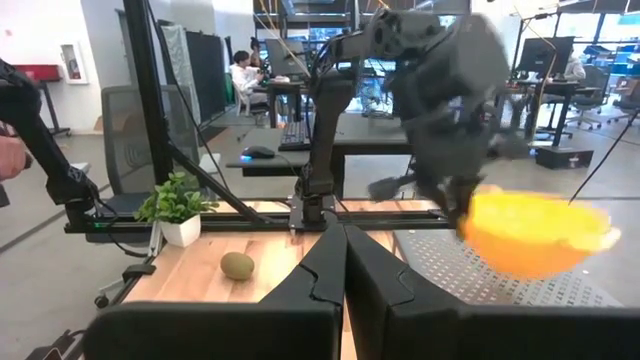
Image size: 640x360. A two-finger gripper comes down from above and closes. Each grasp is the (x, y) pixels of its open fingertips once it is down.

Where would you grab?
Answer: [[218, 274], [256, 264]]

